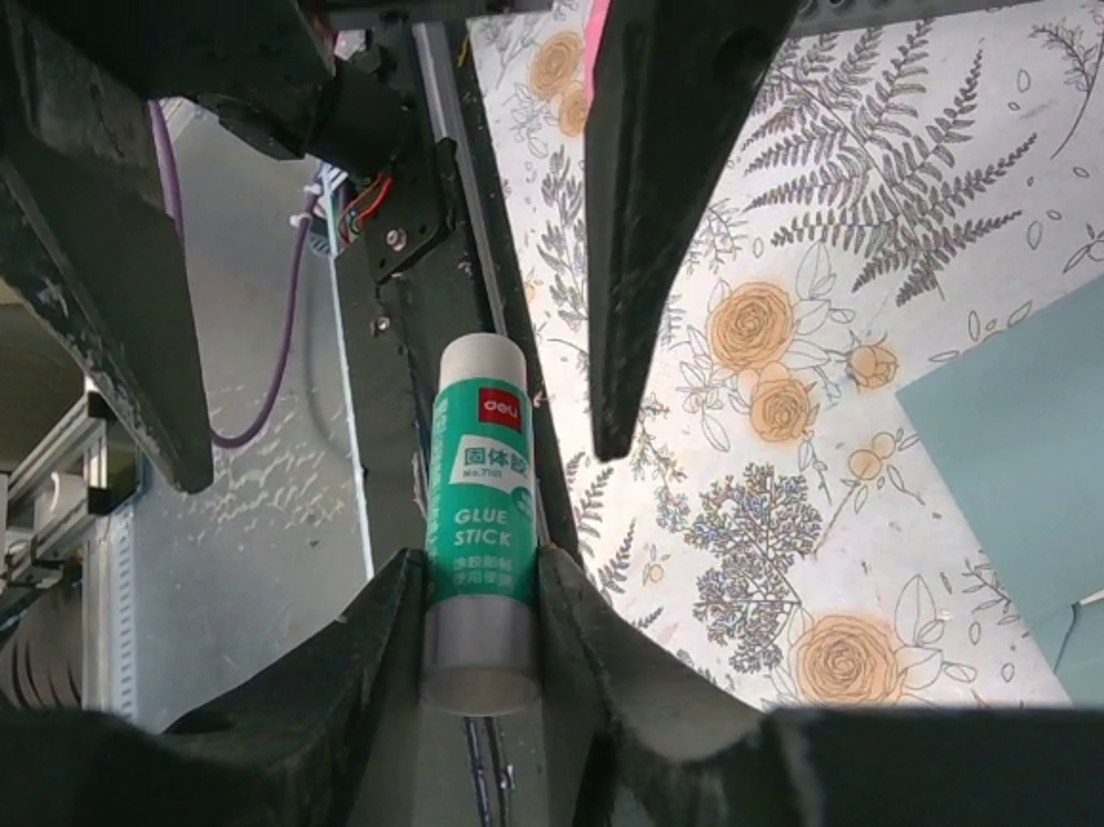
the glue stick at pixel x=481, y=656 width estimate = 1.8 centimetres.
